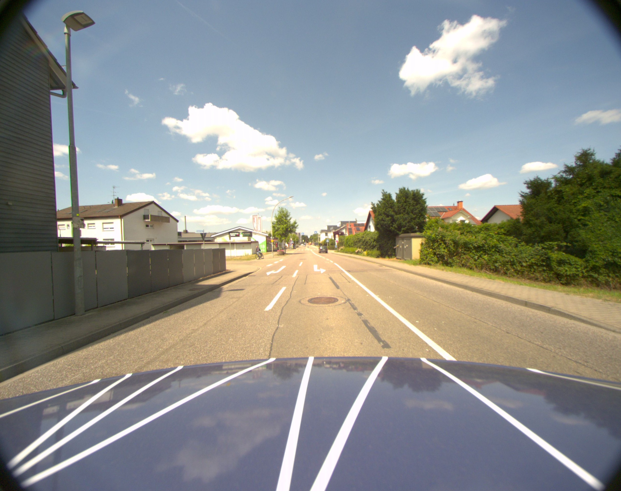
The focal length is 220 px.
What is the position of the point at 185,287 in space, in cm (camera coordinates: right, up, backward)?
(-517, -163, -896)

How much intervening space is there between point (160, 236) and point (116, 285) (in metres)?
44.3

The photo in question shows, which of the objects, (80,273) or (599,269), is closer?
(80,273)

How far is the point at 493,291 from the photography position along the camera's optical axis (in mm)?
6866

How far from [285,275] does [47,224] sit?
926 centimetres

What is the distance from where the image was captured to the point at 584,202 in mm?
12022

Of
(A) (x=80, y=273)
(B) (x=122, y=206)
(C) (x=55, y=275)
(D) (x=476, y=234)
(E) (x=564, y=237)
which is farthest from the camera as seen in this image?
(B) (x=122, y=206)

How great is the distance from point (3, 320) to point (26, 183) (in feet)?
16.5

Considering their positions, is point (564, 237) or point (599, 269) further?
point (564, 237)

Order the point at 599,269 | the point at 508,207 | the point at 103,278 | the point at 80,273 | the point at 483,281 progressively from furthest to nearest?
the point at 508,207 > the point at 599,269 > the point at 483,281 > the point at 103,278 > the point at 80,273

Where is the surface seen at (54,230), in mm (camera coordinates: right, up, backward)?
(-8326, 552, -7066)

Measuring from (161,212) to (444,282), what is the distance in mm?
49979

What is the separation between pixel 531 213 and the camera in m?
14.0

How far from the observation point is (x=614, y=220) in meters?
11.7

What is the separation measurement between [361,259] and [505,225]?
11.6 metres

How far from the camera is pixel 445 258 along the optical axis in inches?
536

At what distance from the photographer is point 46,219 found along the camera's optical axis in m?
6.87

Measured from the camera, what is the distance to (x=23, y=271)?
4.11m

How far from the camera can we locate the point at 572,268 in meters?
11.7

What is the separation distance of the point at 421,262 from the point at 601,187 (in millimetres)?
10326

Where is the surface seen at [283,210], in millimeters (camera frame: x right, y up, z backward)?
(-5103, 6705, -39413)

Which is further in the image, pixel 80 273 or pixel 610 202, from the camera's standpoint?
pixel 610 202

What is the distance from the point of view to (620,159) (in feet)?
40.2
